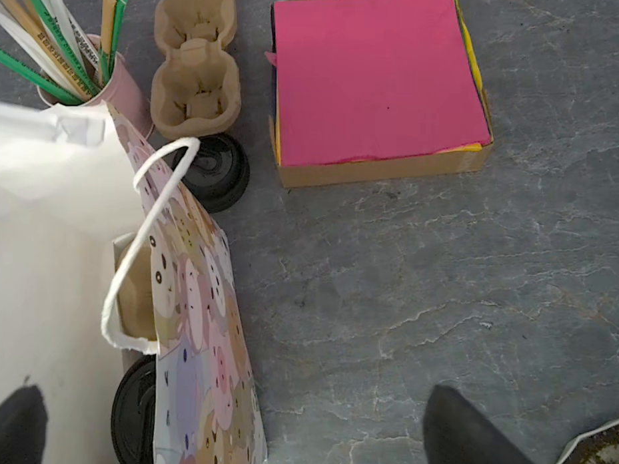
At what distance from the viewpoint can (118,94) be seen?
451 millimetres

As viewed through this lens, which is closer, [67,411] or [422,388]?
[67,411]

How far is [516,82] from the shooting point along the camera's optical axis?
0.533 m

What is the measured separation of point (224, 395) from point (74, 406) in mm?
132

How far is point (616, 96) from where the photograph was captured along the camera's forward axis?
0.524 metres

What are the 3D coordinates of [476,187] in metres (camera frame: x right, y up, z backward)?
(0.166, 0.048, -0.501)

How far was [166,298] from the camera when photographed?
0.720 feet

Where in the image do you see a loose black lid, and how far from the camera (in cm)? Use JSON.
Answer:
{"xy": [211, 169], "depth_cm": 48.6}

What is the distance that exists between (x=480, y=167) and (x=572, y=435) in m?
0.226

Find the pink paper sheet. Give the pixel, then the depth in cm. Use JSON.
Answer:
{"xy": [376, 76], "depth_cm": 48.8}

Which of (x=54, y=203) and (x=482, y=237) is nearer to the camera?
(x=54, y=203)

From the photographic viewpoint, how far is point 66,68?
0.418 metres

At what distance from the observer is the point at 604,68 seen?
0.534m

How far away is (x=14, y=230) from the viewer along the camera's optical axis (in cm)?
29.7

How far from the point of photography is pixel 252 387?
41.0cm

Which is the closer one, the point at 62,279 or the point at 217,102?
the point at 62,279

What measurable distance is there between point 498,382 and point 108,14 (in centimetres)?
46.6

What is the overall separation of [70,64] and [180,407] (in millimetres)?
369

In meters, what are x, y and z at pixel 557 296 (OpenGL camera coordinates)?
(0.218, -0.049, -0.470)
